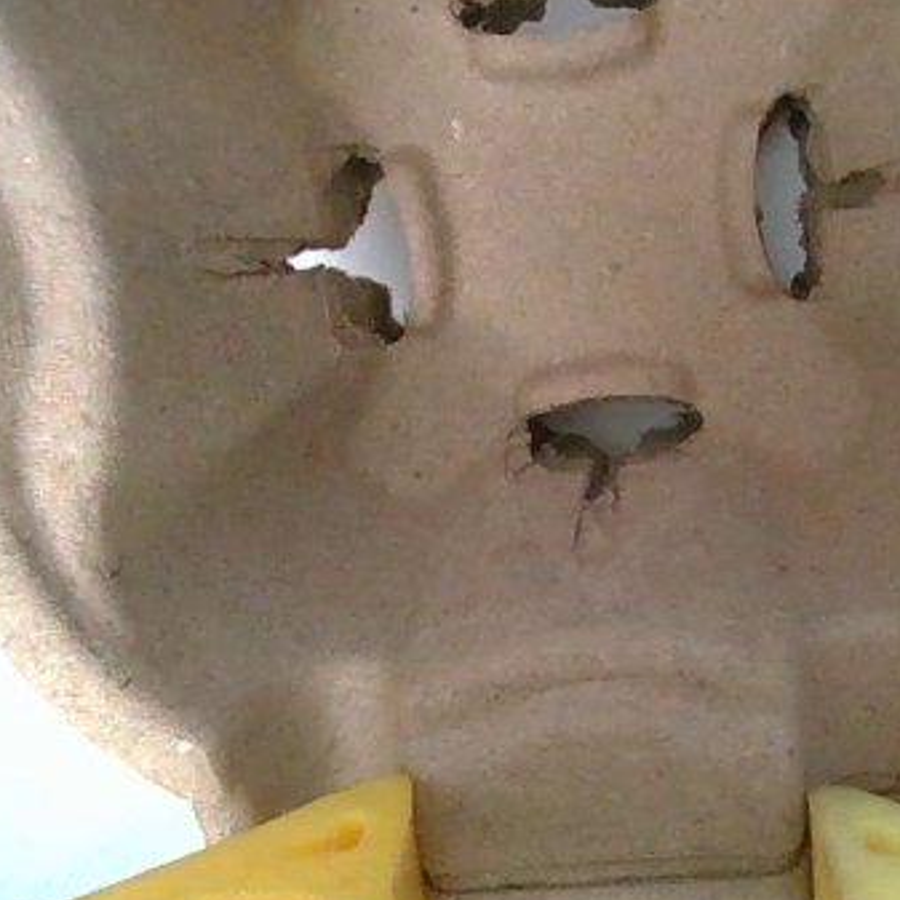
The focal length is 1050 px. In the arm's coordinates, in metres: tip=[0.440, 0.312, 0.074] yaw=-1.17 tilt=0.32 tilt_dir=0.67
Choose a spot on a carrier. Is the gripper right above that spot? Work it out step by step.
Carrier: at (559, 228)
Spot straight below the gripper: (621, 842)
Offset right in the picture ≈ -0.010 m
Offset up in the picture ≈ 0.055 m
Picture right, in the arm's axes = (cos(yaw), sin(yaw)) = (cos(-1.17), sin(-1.17)) = (0.390, -0.921)
Picture up, in the arm's axes = (-sin(yaw), cos(yaw)) = (0.921, 0.390)
Move = offset right * picture right + offset up * picture up = -0.010 * (0.390, -0.921) + 0.055 * (0.921, 0.390) = (0.047, 0.031) m
New position = tip + move = (0.440, 0.312) + (0.047, 0.031) = (0.487, 0.343) m
Distance to move = sqrt(0.047^2 + 0.031^2) = 0.056 m
Lined up (within 0.02 m)? 0.056 >= 0.02, so no
